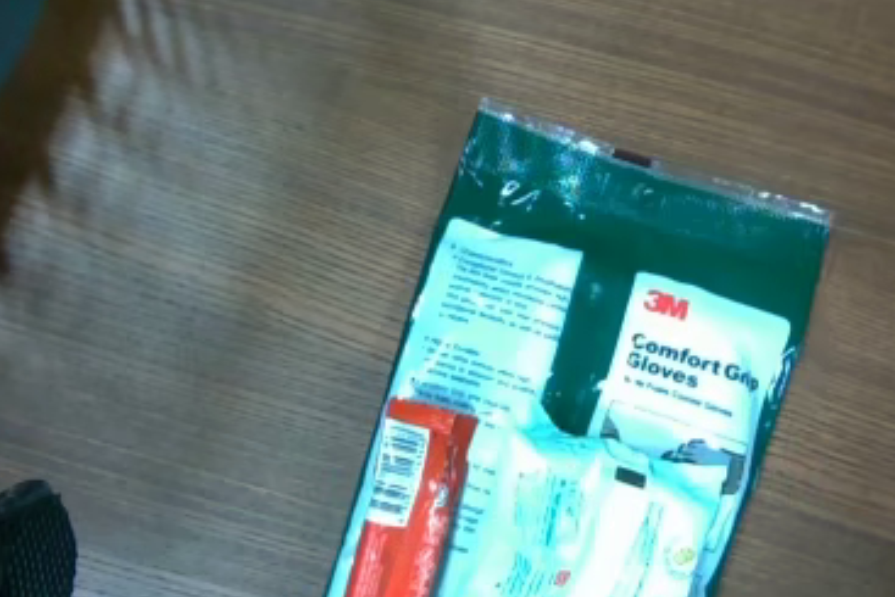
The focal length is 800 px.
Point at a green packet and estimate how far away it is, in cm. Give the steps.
Location: (606, 327)
Edge pixels: (394, 371), (755, 485)
Span in the image = sqrt((755 - 394)^2 + (485 - 371)^2) = 379 px
Actual span ≈ 13.7 cm
Depth = focal length * actual span / span in the image = 800 * 13.7 / 379 = 28.9 cm
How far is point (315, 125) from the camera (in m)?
0.308
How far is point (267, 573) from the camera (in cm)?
27.8
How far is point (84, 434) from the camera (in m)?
0.284
